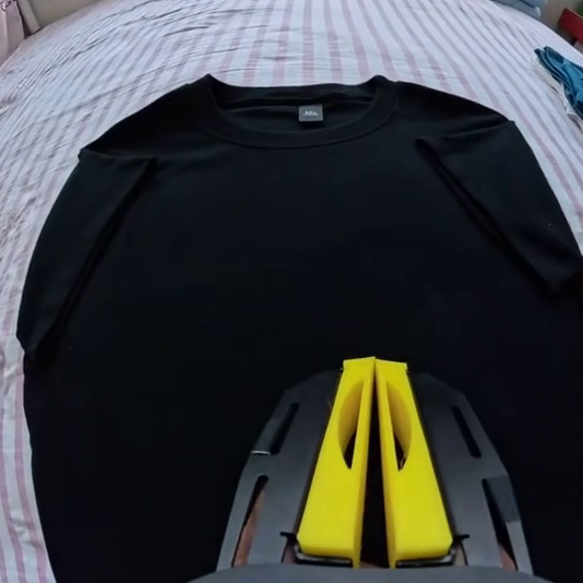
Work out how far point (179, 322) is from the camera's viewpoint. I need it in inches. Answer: 9.9 inches
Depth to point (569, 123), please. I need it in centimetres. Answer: 37.7 centimetres
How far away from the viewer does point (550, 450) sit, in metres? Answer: 0.170 metres
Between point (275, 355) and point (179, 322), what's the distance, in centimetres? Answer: 8.7 centimetres
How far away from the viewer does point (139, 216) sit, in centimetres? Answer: 30.3 centimetres
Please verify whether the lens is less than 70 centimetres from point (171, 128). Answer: yes
